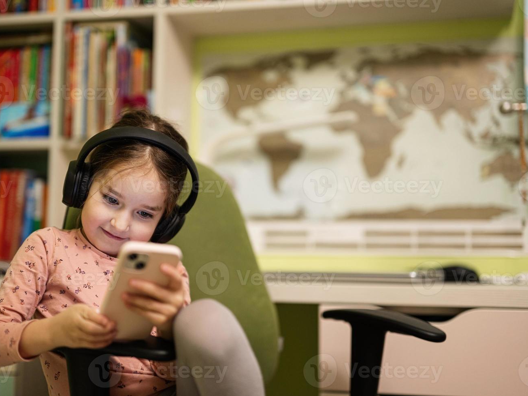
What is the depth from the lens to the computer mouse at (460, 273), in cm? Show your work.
Opposite edges: (443, 273), (477, 273)
Real size across the view ≈ 8.5 cm
Apparent size = 477 - 443 = 34 px
Focal length ≈ 520 px
Distance from the camera = focal length * real size / apparent size = 520 * 8.5 / 34 = 130.0 cm
